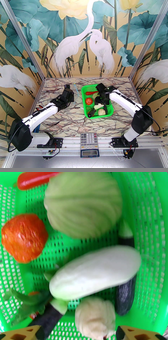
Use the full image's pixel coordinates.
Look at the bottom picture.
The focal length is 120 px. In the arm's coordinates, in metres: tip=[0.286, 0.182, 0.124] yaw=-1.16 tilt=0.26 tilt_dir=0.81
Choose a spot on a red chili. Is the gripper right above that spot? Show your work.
Red chili: at (35, 179)
Going straight down, the gripper lands at: (88, 292)
Gap right in the image ≈ -0.087 m
Gap up in the image ≈ 0.172 m
Image right, in the arm's axes = (cos(yaw), sin(yaw)) = (cos(-1.16), sin(-1.16)) = (0.399, -0.917)
Image up, in the arm's axes = (-sin(yaw), cos(yaw)) = (0.917, 0.399)
Move = gap right · image right + gap up · image up = -0.087 · (0.399, -0.917) + 0.172 · (0.917, 0.399) = (0.123, 0.148) m
Goal = tip + move = (0.286, 0.182) + (0.123, 0.148) = (0.409, 0.330) m
Length of the move = √(0.123² + 0.148²) = 0.192 m
Lined up (within 0.02 m)? 0.192 ≥ 0.02, so no
